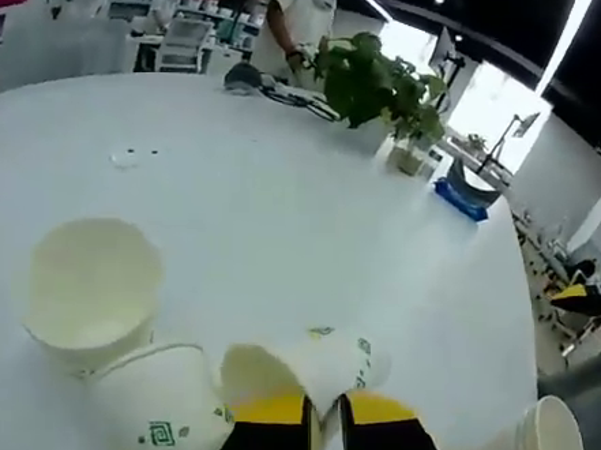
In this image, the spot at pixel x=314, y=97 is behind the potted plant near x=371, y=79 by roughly 0.551 metres.
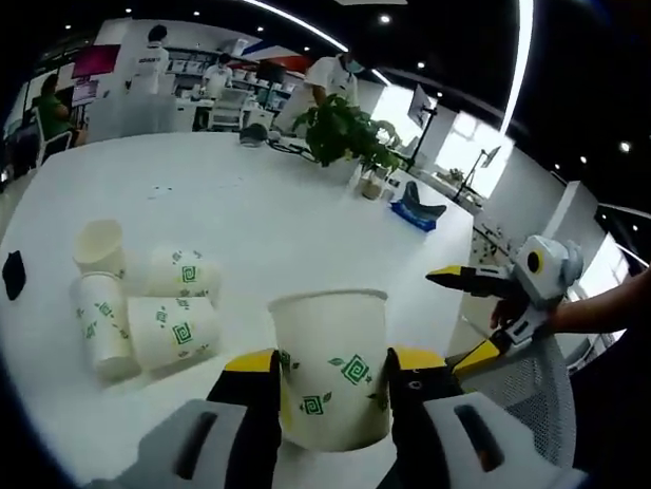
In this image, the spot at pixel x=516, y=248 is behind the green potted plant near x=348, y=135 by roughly 2.493 metres.
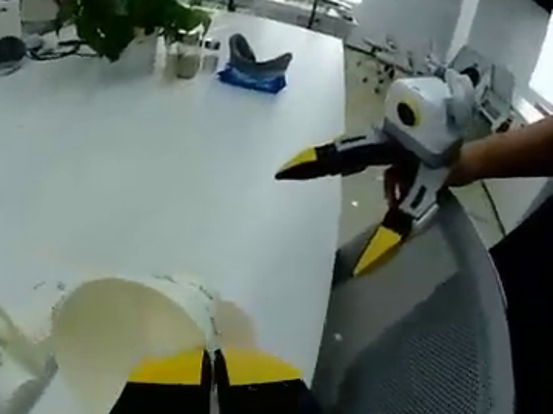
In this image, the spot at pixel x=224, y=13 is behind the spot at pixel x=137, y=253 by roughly 1.275 metres.
